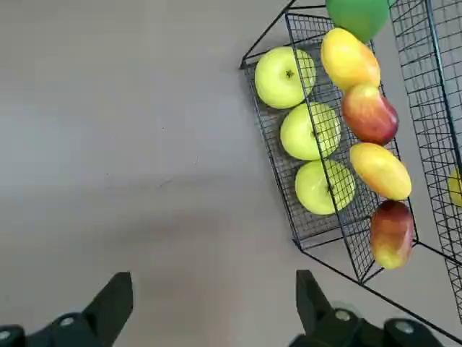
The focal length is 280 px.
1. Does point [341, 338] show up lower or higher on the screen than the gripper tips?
lower
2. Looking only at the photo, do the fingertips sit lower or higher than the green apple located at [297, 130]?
lower
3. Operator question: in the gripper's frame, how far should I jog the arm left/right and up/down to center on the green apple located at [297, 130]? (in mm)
right: 125 and up: 93
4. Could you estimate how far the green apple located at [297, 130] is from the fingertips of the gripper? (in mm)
393
